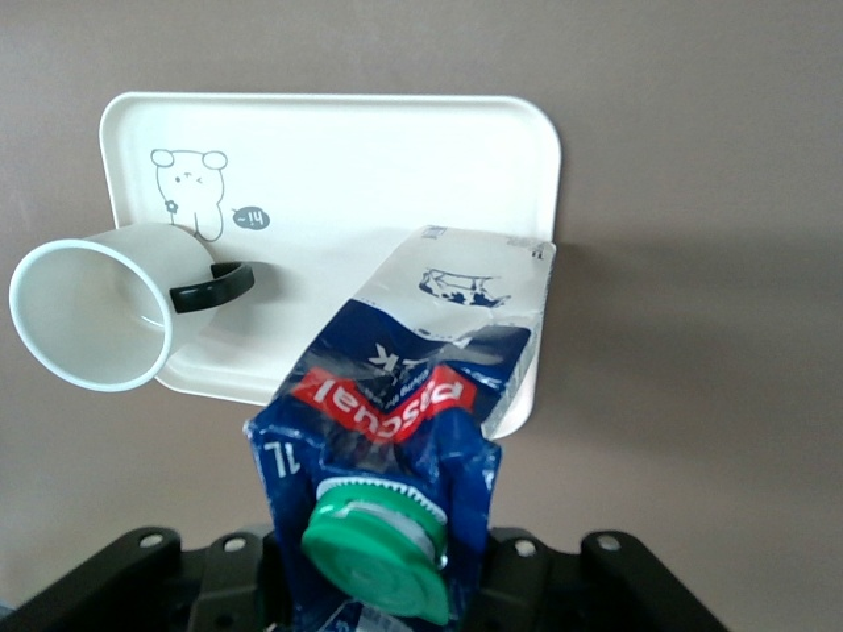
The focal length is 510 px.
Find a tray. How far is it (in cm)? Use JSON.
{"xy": [369, 144], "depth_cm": 31.3}
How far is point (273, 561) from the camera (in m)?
0.111
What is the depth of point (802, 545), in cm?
34.2
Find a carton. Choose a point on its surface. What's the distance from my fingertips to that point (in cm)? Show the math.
Where the fingertips would meet: pixel (391, 503), depth: about 16.4 cm
Carton: pixel (408, 382), depth: about 12.7 cm
Forward = object depth - fingertip depth = 12.7 - 16.4 = -3.7 cm
Right of the fingertips: about 0.7 cm
Down from the fingertips: about -4.4 cm
Distance = sqrt(forward^2 + right^2 + down^2) = sqrt((-3.7)^2 + 0.7^2 + (-4.4)^2) = 5.8 cm
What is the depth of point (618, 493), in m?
0.360
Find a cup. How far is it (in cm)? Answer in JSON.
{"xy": [98, 308], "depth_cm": 34.5}
